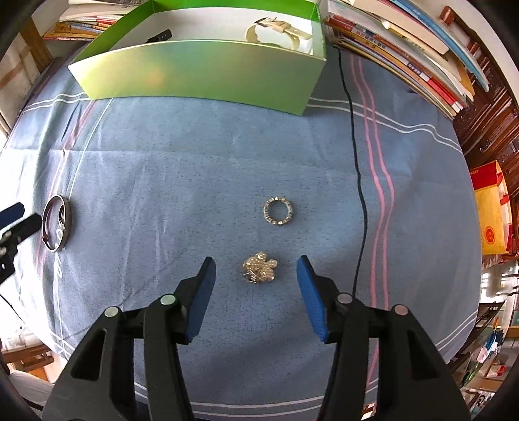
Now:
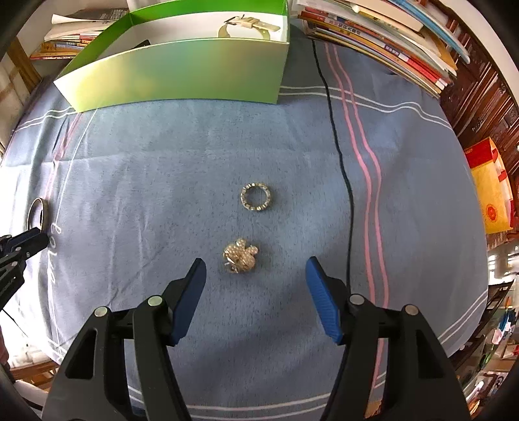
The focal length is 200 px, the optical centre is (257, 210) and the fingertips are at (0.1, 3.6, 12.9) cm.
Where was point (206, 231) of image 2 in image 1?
[227, 241]
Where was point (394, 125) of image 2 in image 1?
[410, 148]
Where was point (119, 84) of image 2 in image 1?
[141, 75]
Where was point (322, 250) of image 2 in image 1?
[336, 267]
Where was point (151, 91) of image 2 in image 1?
[173, 87]
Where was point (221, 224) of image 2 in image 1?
[242, 235]
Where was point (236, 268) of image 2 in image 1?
[255, 278]
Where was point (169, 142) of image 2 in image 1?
[191, 145]
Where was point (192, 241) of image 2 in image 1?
[212, 249]
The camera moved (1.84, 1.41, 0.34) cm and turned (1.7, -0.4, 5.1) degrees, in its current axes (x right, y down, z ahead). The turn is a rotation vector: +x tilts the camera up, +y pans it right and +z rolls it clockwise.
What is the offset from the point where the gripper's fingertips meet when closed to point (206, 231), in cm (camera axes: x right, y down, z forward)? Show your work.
Same point in image 1: (227, 241)
Lens distortion: small
Corrected for the turn = (227, 241) rotated by (-1.7, 0.4, -5.1) degrees = (231, 250)
Shift in x = 231 - 206 = 25 px
Pixels from centre = 231 - 257 = -26 px
Depth = (focal length × move right - pixels from centre × move ahead) / shift = (200 × 1.84 - (-26) × 0.34) / 25 = (368 - (-8.84)) / 25 = 376.84 / 25 = 15.1 cm
Right of the camera = (x - centre x) × depth / focal length = (206 - 257) × 15.1 / 200 = -3.9 cm
Down from the camera = (y - centre y) × depth / focal length = (231 - 210) × 15.1 / 200 = 1.6 cm
Offset = (right, down, depth) - fingertips = (-3.9, 1.6, 15.1) - (0.1, 3.6, 12.9) = (-4.0, -2.0, 2.2) cm
Between the fingers? no
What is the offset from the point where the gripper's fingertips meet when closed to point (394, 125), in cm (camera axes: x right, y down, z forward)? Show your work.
Same point in image 1: (410, 148)
Lens distortion: significant, but it mostly cancels in the depth
Corrected for the turn = (410, 148) rotated by (-1.7, 0.4, -5.1) degrees = (405, 141)
Shift in y = 141 - 125 = 16 px
Pixels from centre = 141 - 210 = -69 px
Depth = (focal length × move down - pixels from centre × move ahead) / shift = (200 × 1.41 - (-69) × 0.34) / 16 = (282 - (-23.46)) / 16 = 305.46 / 16 = 19.1 cm
Right of the camera ≈ 17.4 cm
Down from the camera ≈ -10.8 cm
Offset = (right, down, depth) - fingertips = (17.4, -10.8, 19.1) - (0.1, 3.6, 12.9) = (17.3, -14.4, 6.2) cm
Between the fingers? no
